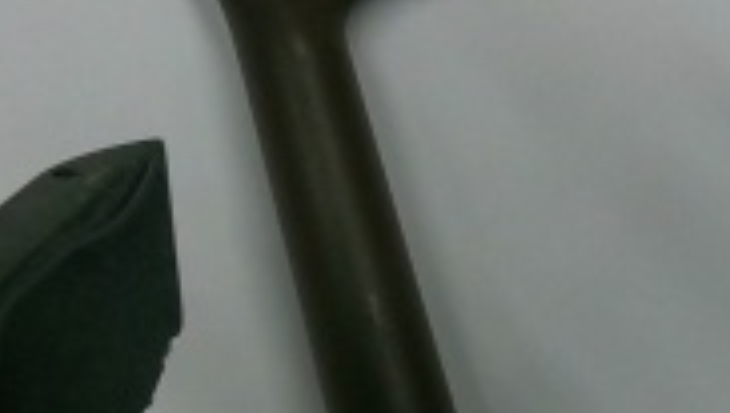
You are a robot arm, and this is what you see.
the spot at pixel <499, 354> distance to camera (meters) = 0.151
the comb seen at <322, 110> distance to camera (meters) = 0.144
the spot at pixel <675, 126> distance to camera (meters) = 0.160
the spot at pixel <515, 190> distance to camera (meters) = 0.157
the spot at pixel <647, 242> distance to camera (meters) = 0.155
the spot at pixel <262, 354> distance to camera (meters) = 0.150
